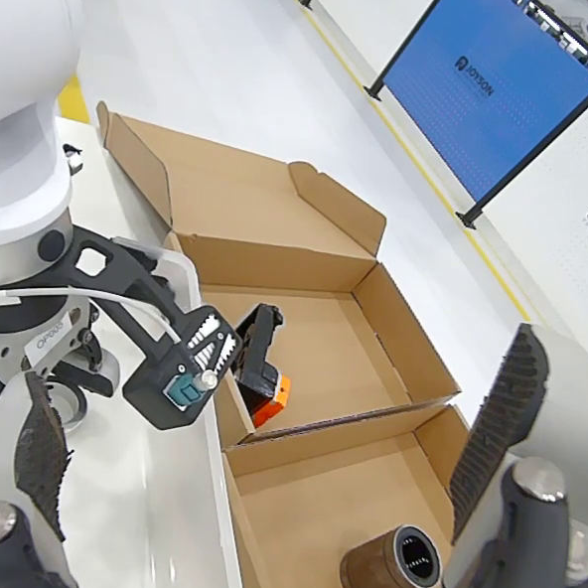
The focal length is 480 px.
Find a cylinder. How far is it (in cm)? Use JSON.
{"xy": [397, 565], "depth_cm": 36.0}
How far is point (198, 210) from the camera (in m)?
0.53
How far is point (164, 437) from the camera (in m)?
0.38
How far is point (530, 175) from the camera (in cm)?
284.0
